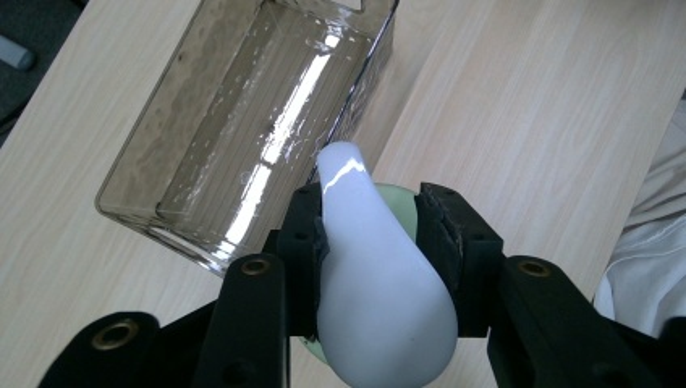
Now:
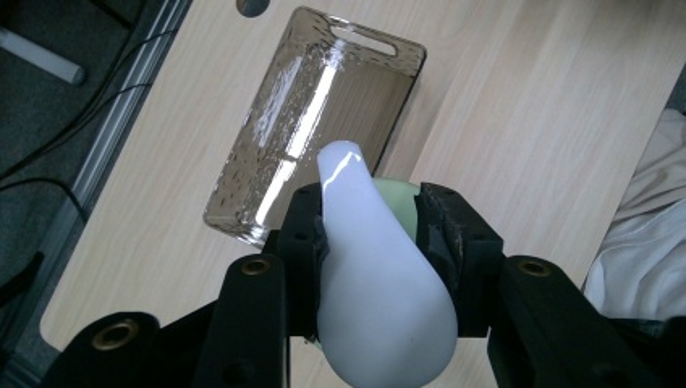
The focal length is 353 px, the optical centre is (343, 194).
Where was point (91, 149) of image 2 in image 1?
hidden
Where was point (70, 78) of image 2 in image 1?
[15, 62]
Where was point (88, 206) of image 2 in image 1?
hidden
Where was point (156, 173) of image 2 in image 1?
[59, 151]
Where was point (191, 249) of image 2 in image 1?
[96, 249]
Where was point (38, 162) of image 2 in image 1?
out of view
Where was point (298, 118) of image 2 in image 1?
[241, 88]
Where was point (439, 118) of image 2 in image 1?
[414, 93]
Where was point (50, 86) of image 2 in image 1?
out of view
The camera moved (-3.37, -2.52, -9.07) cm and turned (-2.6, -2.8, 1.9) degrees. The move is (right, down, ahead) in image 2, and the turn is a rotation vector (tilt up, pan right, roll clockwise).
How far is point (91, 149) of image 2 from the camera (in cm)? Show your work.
In image 1: hidden, so can't triangulate
Depth by eye ≈ 122.1 cm
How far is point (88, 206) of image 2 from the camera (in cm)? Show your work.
In image 1: hidden, so can't triangulate
Depth by eye ≈ 120.3 cm
